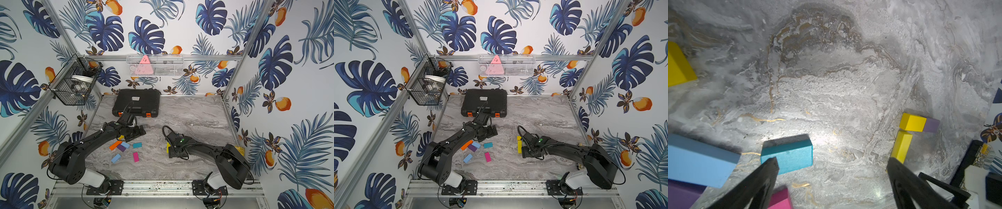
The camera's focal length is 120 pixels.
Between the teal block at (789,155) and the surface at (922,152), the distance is 332 millimeters.
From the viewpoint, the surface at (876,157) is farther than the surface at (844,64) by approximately 68 millimeters.
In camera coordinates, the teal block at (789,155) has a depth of 142 millimeters.
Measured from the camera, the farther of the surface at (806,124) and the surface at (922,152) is the surface at (922,152).
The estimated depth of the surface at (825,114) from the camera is 166 millimeters.
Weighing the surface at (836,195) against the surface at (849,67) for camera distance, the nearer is the surface at (849,67).
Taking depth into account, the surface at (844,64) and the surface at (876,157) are 182 millimeters apart.
